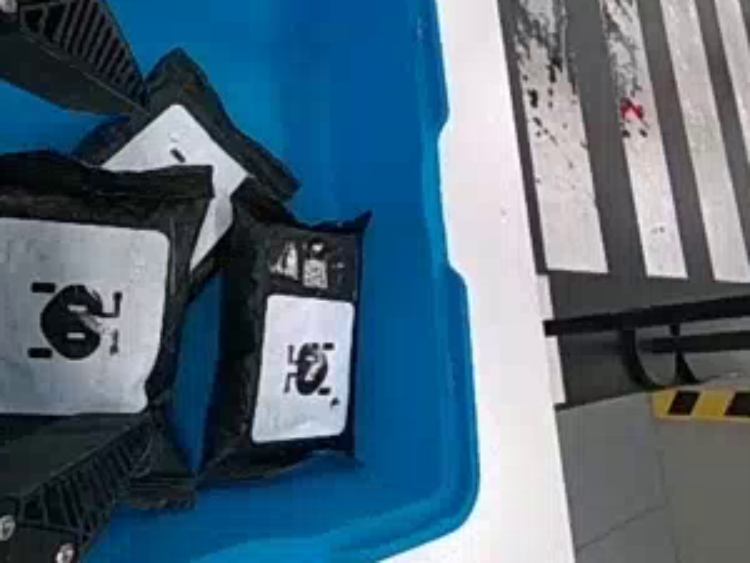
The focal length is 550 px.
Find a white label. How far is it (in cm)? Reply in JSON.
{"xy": [73, 276], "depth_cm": 18.6}
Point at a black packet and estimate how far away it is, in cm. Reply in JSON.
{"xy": [283, 399], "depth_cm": 25.1}
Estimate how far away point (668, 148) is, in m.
2.679
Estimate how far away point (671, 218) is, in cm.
252.9
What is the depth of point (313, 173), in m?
0.320
